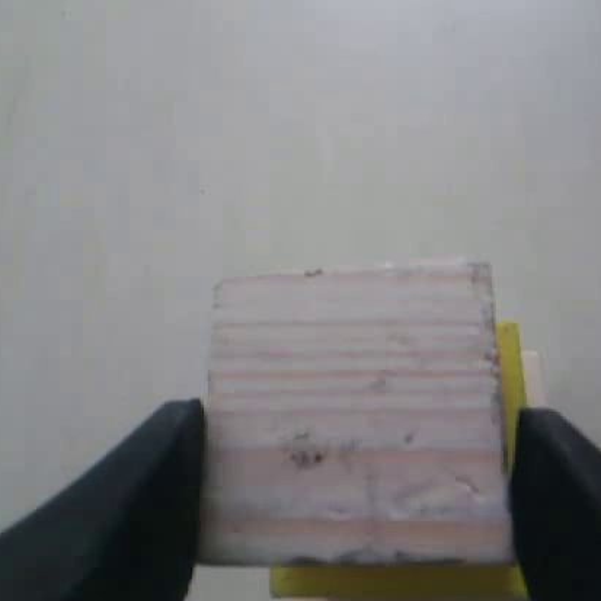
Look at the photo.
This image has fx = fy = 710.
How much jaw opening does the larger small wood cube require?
My estimate is 4.7 cm.

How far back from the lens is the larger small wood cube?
11.4 cm or so.

